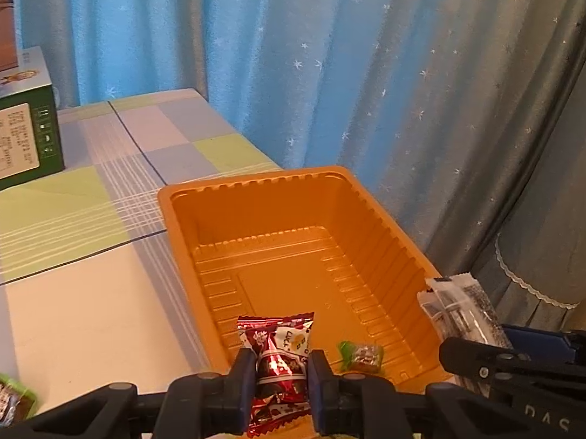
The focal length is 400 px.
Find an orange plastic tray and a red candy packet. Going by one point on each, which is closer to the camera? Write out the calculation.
Orange plastic tray: at (268, 244), depth ~ 43.6 cm
Red candy packet: at (280, 341), depth ~ 15.4 cm
Compare the depths: 15.4 < 43.6
Closer to the camera: red candy packet
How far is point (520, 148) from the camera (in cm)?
104.0
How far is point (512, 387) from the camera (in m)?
0.127
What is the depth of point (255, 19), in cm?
73.4
